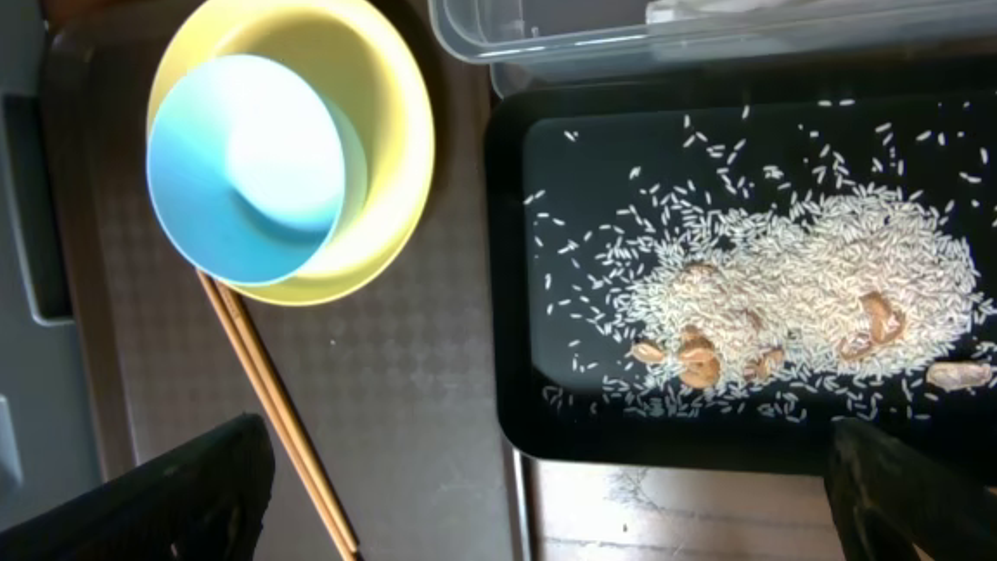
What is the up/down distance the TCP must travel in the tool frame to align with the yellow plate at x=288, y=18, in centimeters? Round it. up 6 cm
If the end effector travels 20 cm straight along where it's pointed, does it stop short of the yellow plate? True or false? true
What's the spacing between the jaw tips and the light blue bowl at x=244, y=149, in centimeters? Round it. 33 cm
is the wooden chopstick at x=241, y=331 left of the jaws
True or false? true
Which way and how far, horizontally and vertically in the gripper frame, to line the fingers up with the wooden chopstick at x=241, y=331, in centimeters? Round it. left 19 cm / down 12 cm
